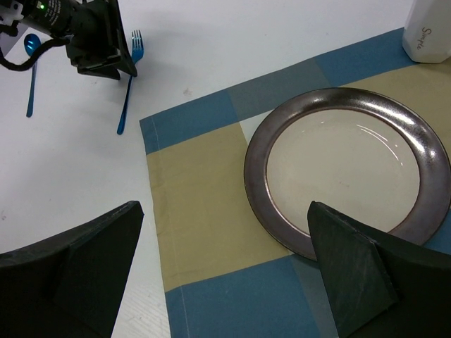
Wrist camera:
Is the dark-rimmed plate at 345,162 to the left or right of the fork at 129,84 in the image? right
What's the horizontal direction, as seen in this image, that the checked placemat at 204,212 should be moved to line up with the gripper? right
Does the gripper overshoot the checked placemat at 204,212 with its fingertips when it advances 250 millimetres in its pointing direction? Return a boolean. true
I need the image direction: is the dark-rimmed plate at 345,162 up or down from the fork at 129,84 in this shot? down
